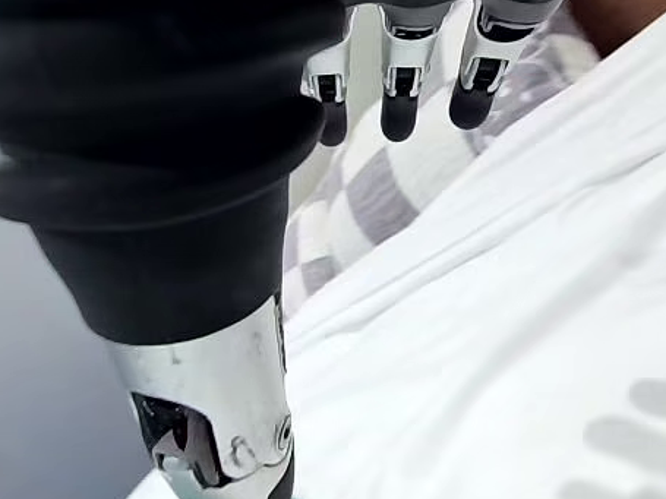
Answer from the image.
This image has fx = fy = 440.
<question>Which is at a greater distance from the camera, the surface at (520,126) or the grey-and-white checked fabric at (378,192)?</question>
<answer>The grey-and-white checked fabric at (378,192)</answer>
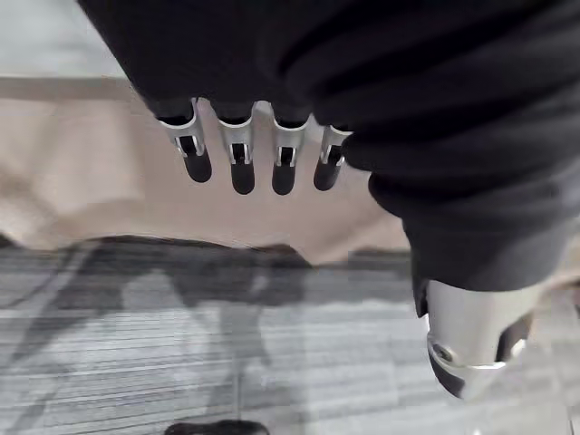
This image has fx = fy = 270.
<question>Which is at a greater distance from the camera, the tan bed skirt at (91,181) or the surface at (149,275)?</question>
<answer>The surface at (149,275)</answer>
